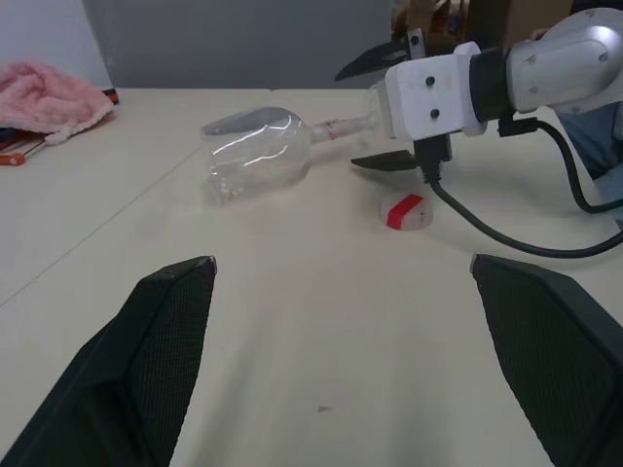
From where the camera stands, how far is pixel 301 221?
0.309 m

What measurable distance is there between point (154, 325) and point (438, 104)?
216 mm

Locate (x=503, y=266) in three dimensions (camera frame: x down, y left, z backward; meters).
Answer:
(0.007, -0.044, -0.089)

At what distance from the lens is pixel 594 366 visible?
0.197ft

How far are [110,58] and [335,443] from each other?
2.995ft

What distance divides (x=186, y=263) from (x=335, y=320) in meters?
0.140

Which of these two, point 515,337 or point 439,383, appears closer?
point 515,337

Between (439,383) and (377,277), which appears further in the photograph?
(377,277)

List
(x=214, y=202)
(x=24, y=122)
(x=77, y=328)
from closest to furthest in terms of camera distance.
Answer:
(x=77, y=328), (x=214, y=202), (x=24, y=122)

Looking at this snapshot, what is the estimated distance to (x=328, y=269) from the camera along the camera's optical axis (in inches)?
10.20

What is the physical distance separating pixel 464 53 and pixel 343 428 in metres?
0.224

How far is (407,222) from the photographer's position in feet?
0.931

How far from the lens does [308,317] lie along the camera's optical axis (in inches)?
8.85

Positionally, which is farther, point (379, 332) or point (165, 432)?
point (379, 332)

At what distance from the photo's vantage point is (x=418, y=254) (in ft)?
0.870

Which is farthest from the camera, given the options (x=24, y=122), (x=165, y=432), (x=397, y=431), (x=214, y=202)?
(x=24, y=122)

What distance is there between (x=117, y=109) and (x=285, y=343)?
587mm

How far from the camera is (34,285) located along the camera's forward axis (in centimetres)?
26.7

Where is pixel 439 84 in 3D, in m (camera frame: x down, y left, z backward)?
(-0.091, -0.075, -0.229)

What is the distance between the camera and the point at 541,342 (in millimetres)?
73

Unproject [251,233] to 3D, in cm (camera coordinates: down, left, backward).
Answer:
(-0.1, 4.8, -30.1)

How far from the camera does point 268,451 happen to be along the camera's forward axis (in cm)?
16.5

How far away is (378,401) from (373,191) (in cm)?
19.8
